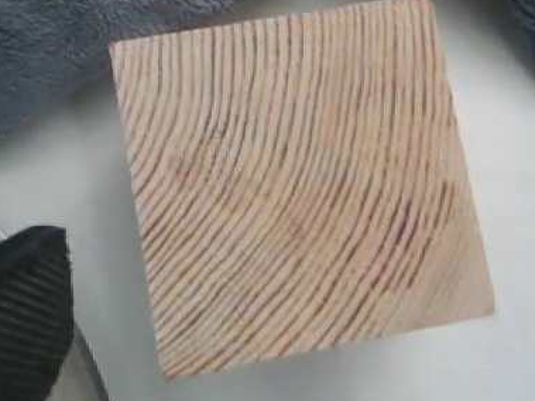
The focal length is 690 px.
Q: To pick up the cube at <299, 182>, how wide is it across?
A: I'd say 7.7 centimetres.
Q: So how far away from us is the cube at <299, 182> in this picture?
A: 16.2 centimetres or so.
